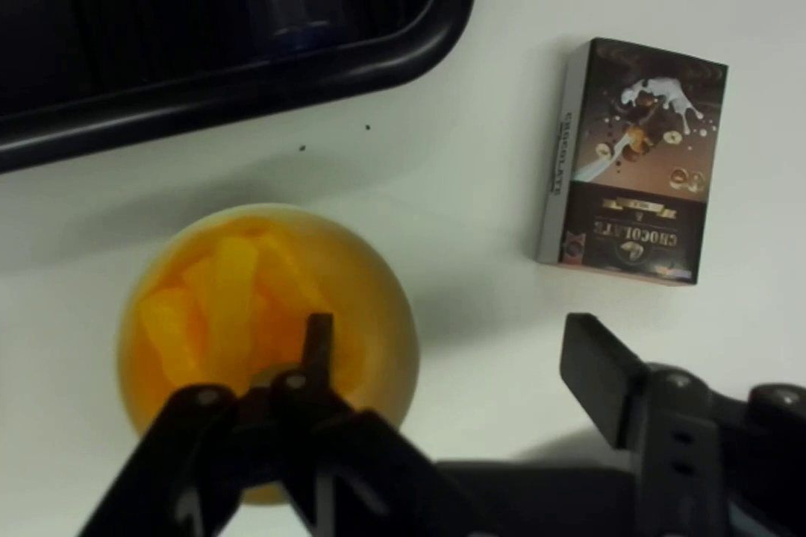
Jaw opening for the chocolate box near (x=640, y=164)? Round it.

5 cm

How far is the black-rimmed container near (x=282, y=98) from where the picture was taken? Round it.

16 cm

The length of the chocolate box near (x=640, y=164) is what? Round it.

8 cm

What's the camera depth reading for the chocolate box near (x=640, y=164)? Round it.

18 cm

